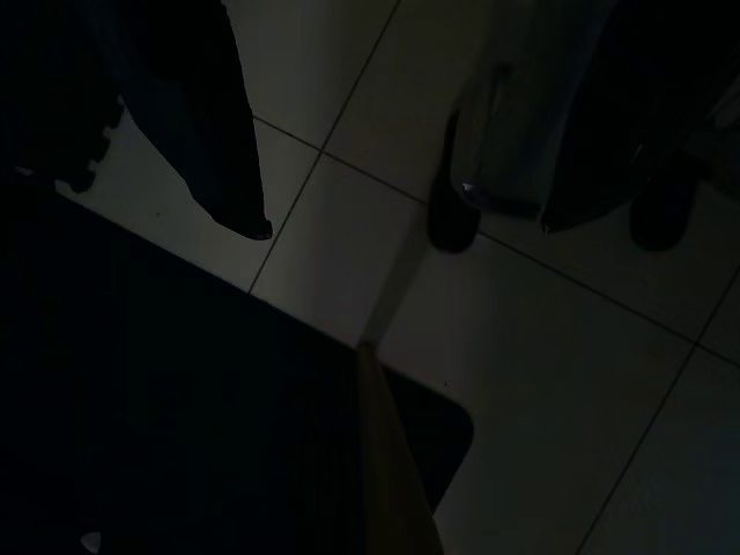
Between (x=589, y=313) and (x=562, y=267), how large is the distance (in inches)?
2.90

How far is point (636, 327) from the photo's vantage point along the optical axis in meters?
0.621

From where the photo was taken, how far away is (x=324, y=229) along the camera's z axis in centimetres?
65.6

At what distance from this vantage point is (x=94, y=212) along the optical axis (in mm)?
697

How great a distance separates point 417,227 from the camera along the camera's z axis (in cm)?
64.0

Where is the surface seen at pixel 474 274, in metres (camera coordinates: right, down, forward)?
(0.144, -0.014, 0.635)

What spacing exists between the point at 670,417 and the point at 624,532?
0.177 m

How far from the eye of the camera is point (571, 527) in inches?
25.53

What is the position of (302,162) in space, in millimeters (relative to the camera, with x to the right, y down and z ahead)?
(-98, -175, 656)

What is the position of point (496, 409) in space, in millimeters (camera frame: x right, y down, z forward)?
(178, 177, 645)

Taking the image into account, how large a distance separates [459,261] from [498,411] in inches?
8.58

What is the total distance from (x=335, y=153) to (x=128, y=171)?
0.324m

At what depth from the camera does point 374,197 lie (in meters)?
0.645

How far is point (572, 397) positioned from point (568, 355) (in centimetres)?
6.0

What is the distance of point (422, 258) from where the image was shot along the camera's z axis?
64.2cm

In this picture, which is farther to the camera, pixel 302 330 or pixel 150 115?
pixel 302 330

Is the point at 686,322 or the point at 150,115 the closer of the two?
the point at 150,115

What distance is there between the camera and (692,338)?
61.5 centimetres

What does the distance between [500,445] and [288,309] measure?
0.361m

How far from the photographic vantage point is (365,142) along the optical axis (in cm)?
64.3
